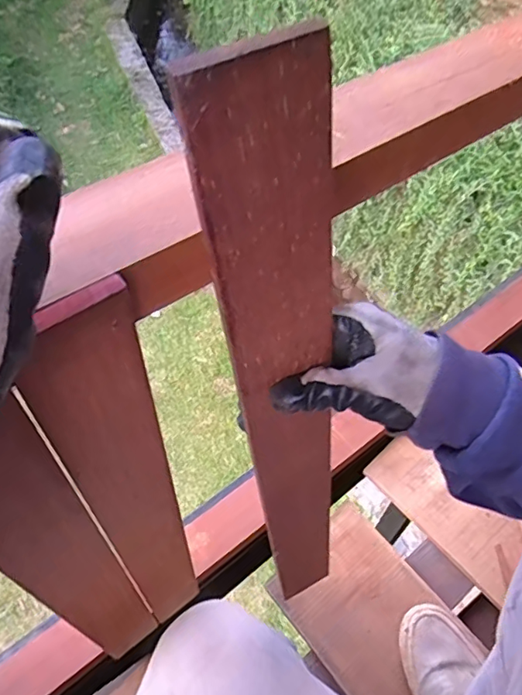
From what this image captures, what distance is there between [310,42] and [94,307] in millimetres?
146

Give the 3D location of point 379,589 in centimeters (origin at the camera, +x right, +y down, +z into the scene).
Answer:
(17.2, 35.0, 77.6)

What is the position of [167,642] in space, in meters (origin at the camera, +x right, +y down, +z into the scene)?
(-0.093, 0.295, 0.537)

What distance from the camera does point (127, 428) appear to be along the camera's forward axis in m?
0.34

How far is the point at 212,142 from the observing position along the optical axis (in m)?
0.21

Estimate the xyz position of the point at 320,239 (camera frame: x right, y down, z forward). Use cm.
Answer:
(3.0, -5.4, 26.8)

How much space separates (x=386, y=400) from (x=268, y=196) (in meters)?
0.15

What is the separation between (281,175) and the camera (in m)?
0.23

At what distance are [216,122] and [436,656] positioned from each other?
2.413 ft

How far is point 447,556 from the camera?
82.3 centimetres

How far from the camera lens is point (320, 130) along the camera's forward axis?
229 mm

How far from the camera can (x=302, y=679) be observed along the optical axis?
47.6 centimetres

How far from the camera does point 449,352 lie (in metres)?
0.34

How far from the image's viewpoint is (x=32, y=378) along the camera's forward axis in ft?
0.83

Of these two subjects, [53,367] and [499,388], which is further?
[499,388]

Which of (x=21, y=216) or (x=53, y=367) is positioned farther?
(x=53, y=367)

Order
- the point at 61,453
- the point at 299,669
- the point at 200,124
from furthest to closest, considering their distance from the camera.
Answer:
the point at 299,669 → the point at 61,453 → the point at 200,124

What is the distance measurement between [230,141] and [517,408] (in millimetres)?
234

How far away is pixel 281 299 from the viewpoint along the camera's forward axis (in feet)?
0.94

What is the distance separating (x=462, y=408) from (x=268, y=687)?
0.31 m

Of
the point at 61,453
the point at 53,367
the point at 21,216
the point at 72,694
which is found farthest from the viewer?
the point at 72,694

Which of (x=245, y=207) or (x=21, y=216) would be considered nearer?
(x=21, y=216)

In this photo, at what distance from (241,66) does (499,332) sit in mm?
1017
